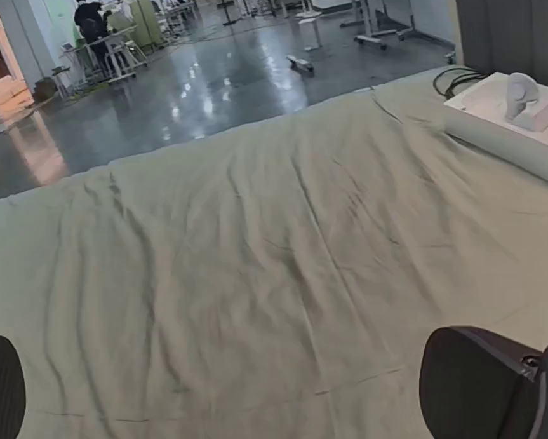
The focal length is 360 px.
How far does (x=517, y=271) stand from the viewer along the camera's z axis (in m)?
0.403

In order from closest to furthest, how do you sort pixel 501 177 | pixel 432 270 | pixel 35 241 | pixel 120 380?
pixel 120 380 → pixel 432 270 → pixel 501 177 → pixel 35 241

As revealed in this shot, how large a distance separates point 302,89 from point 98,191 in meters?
2.064

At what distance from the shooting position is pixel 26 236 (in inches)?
29.42

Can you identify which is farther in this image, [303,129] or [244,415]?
[303,129]

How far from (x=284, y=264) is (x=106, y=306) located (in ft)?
0.918

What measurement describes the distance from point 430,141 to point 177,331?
57.7 cm

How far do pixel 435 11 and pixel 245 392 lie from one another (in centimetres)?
320.9

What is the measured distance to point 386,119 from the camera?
2.631 ft

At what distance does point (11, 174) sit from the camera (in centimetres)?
285.2

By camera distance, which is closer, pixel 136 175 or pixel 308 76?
pixel 136 175

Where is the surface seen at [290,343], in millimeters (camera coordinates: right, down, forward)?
(22, 147, 418)

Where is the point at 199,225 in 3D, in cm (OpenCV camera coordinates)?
(-13.3, 1.3, 64.4)

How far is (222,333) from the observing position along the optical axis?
0.446 meters

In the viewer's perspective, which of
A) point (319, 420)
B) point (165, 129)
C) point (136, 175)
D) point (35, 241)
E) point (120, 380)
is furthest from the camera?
point (165, 129)

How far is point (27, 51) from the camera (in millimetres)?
5275

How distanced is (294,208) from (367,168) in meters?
0.167

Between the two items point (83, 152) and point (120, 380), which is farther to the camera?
point (83, 152)

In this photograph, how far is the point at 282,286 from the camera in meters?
0.491

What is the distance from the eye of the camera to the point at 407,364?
0.360 meters

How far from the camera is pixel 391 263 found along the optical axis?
0.477m

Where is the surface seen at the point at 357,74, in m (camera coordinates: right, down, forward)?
(0.660, -1.072, 2.569)

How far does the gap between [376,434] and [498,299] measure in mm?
211
